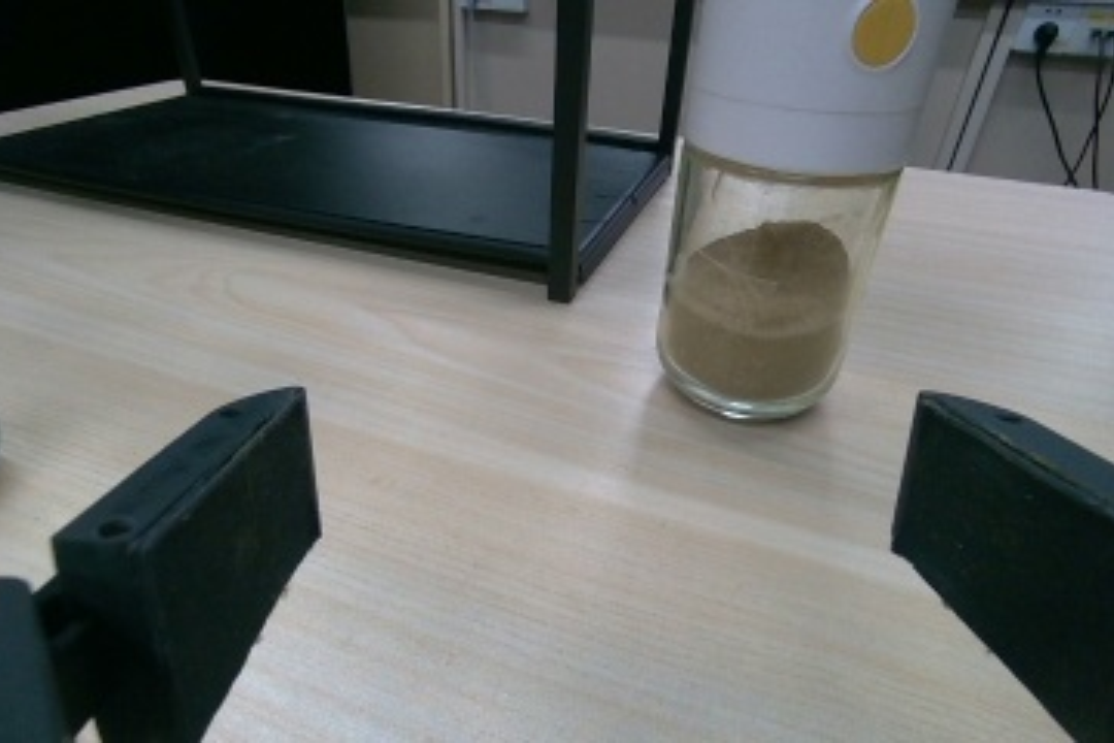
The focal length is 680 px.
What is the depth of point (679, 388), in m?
0.223
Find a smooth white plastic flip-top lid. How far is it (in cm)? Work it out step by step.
Position in the image: (812, 69)
Opposite edges: (688, 88), (926, 88)
Span in the image = 926 − 688 = 238 px
Real span ≈ 5.7 cm
Distance from the camera = focal length × real span / span in the image = 680 × 5.7 / 238 = 16.3 cm
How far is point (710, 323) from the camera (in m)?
0.200
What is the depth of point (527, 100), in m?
1.718
